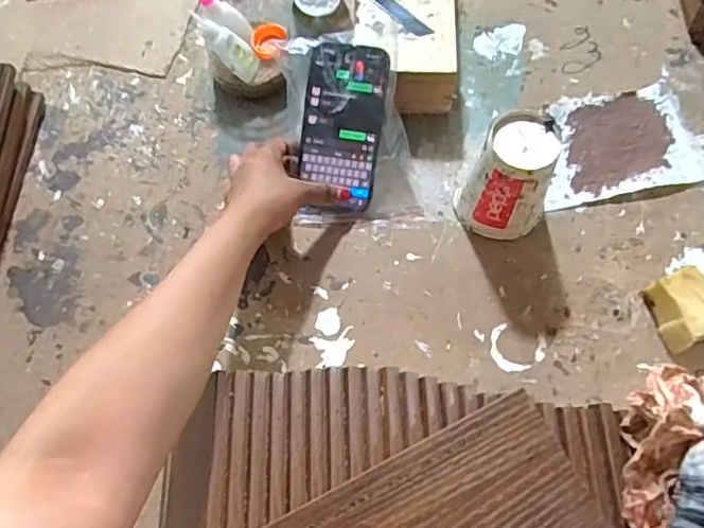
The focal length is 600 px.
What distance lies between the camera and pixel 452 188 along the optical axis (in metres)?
0.64

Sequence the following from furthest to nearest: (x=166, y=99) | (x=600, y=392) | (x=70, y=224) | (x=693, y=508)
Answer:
(x=166, y=99)
(x=70, y=224)
(x=600, y=392)
(x=693, y=508)

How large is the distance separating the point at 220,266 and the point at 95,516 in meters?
0.20

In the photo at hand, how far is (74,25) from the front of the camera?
71.7 cm

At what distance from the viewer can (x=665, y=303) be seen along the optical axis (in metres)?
0.57

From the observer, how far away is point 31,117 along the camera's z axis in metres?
0.65

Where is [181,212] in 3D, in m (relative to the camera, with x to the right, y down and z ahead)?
(-0.180, -0.054, 0.632)

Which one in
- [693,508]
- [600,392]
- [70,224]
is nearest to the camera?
[693,508]

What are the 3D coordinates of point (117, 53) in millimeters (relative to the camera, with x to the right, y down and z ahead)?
(-277, -248, 705)

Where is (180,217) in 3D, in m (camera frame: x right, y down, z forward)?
(-0.181, -0.049, 0.631)

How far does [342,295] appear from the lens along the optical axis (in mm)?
596

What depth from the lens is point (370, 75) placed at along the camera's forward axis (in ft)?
1.97

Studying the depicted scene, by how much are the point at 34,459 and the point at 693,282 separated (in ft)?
1.81

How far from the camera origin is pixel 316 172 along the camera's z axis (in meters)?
0.63

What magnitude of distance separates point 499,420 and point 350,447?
4.34 inches

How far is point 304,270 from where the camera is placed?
60.9 centimetres

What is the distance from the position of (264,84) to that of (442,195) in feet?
0.78

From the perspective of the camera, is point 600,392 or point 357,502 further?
point 600,392

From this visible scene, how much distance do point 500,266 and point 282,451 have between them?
29.7 cm

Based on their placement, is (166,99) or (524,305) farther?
(166,99)

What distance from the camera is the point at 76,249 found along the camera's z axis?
24.11 inches

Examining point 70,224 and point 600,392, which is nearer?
point 600,392

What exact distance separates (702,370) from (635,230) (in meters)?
0.15
